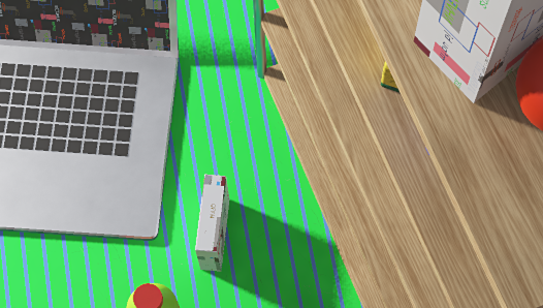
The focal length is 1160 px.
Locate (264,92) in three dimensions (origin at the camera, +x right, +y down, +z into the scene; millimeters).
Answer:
(-8, -76, 1450)

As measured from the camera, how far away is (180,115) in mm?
1440

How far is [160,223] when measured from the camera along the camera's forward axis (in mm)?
1390

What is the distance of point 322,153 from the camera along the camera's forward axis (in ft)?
4.107

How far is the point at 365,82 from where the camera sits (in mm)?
967

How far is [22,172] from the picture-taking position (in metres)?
1.404

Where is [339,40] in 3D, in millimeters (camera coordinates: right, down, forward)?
(57, -96, 981)

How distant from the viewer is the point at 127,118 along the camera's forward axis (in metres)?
1.426

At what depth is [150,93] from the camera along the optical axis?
1.438m

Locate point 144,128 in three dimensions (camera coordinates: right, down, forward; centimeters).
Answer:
(-15.5, -3.1, 142.2)

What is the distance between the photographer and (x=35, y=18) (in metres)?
1.432

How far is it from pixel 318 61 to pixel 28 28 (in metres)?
0.467

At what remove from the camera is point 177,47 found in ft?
4.739
